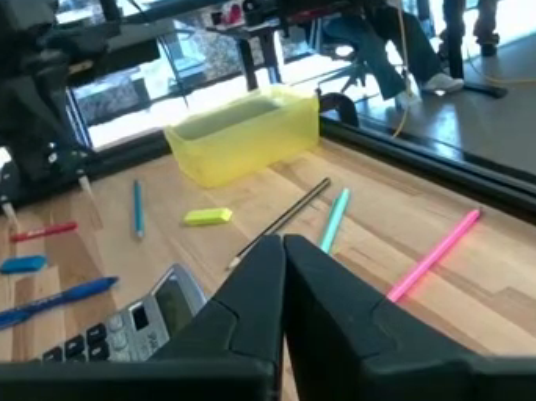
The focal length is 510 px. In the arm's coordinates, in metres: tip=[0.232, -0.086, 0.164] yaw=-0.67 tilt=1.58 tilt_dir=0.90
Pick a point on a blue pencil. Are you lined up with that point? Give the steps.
Blue pencil: pixel (339, 207)
Where the gripper would land, going straight down: below the picture
Error right in the picture ≈ 0.050 m
Error up in the picture ≈ 0.352 m
Picture right, in the arm's axes = (cos(yaw), sin(yaw)) = (cos(-0.67), sin(-0.67)) = (0.784, -0.621)
Picture up, in the arm's axes = (-sin(yaw), cos(yaw)) = (0.621, 0.784)
Move = error right × picture right + error up × picture up = 0.050 × (0.784, -0.621) + 0.352 × (0.621, 0.784) = (0.258, 0.245) m
Goal = tip + move = (0.232, -0.086) + (0.258, 0.245) = (0.490, 0.159) m
Length of the move = √(0.258² + 0.245²) = 0.356 m
Lined up (within 0.02 m)? 0.356 ≥ 0.02, so no
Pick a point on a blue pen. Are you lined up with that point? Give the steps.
Blue pen: pixel (14, 315)
Where the gripper would land, going straight down: below the picture
Error right in the picture ≈ -0.258 m
Error up in the picture ≈ 0.283 m
Picture right, in the arm's axes = (cos(yaw), sin(yaw)) = (cos(-0.67), sin(-0.67)) = (0.784, -0.621)
Picture up, in the arm's axes = (-sin(yaw), cos(yaw)) = (0.621, 0.784)
Move = error right × picture right + error up × picture up = -0.258 × (0.784, -0.621) + 0.283 × (0.621, 0.784) = (-0.027, 0.382) m
Goal = tip + move = (0.232, -0.086) + (-0.027, 0.382) = (0.205, 0.296) m
Length of the move = √((-0.027)² + 0.382²) = 0.383 m
Lined up (within 0.02 m)? 0.383 ≥ 0.02, so no
